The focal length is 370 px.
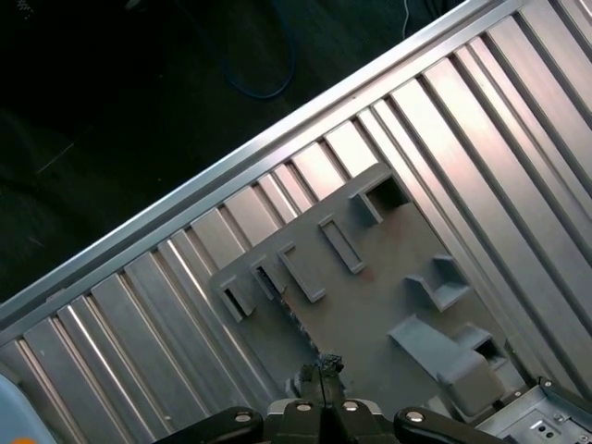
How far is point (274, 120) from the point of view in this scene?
118.6 centimetres

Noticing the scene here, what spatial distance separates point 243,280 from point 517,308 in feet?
0.89

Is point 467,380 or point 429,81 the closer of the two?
point 467,380

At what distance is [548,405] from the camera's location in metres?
0.34

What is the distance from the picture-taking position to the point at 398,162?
36.5cm

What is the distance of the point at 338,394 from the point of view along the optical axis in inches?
5.38

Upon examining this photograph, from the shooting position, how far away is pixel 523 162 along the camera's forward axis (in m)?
0.36

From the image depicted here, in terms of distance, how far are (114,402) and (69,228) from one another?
3.260 feet

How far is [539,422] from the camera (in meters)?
0.33

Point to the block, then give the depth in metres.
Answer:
(470, 379), 0.215 metres

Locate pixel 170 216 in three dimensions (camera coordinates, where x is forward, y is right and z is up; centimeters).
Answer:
(36.5, -12.3, 1.0)

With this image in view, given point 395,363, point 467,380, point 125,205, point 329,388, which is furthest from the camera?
point 125,205

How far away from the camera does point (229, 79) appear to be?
120.1 centimetres

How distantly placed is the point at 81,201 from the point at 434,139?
115.5cm

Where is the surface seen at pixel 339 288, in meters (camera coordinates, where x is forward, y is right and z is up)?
(0.354, 0.044, -0.059)

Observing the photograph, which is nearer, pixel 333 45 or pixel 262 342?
pixel 262 342

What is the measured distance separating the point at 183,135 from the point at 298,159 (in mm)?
924

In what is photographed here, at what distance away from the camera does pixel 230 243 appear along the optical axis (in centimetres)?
36.3
